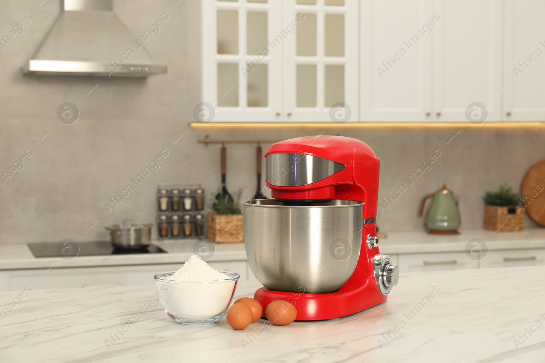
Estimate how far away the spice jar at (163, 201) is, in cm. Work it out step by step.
Edge pixels: (163, 188), (163, 211)
Physical size ≈ 12.6 cm
Size in the image = 211 − 188 = 23 px
Focal length ≈ 510 px
Distance = focal length × physical size / size in the image = 510 × 12.6 / 23 = 279.4 cm
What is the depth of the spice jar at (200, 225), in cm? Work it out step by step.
Edge pixels: (199, 213), (199, 236)
Physical size ≈ 12.6 cm
Size in the image = 236 − 213 = 23 px
Distance = focal length × physical size / size in the image = 510 × 12.6 / 23 = 279.4 cm
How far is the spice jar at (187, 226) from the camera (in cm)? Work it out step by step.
Edge pixels: (187, 214), (187, 236)
Physical size ≈ 12.2 cm
Size in the image = 236 − 214 = 22 px
Distance = focal length × physical size / size in the image = 510 × 12.2 / 22 = 282.8 cm
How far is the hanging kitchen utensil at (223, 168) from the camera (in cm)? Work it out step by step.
Edge pixels: (223, 144), (218, 198)
Physical size ≈ 30.8 cm
Size in the image = √((223 − 218)² + (198 − 144)²) = 54 px
Distance = focal length × physical size / size in the image = 510 × 30.8 / 54 = 290.9 cm
